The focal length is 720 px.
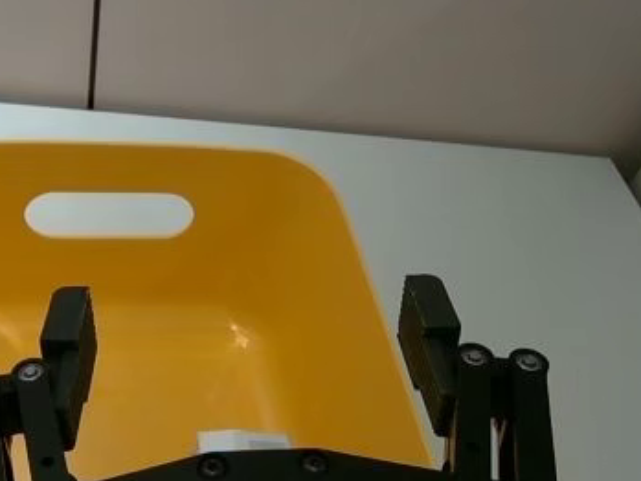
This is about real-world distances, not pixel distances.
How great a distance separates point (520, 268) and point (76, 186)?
338mm

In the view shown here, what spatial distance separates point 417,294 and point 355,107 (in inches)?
15.49

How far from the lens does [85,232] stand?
425 millimetres

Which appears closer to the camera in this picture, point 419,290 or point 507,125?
point 419,290

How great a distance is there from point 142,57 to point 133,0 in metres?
0.046

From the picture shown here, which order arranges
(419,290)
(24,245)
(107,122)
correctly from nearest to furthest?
1. (419,290)
2. (24,245)
3. (107,122)

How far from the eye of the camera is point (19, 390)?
5.65 inches

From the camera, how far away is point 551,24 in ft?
1.709

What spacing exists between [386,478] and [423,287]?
6.1 cm

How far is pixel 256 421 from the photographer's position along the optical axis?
0.382 metres

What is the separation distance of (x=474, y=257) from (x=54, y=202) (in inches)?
11.51

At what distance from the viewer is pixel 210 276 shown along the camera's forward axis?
15.57 inches

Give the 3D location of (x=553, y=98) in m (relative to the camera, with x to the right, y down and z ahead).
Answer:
(0.180, -0.112, 0.586)

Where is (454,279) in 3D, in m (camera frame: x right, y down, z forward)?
(0.090, 0.027, 0.509)

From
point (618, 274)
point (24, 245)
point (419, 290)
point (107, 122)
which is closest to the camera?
point (419, 290)

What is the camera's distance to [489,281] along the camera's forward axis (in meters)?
0.520

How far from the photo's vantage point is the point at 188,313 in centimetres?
40.7

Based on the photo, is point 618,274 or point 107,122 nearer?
point 107,122

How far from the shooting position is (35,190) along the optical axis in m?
0.319

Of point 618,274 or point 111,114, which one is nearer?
point 111,114

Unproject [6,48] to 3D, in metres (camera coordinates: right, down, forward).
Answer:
(-0.206, -0.126, 0.449)

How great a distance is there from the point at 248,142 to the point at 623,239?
31.1 cm

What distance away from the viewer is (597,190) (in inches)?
25.09
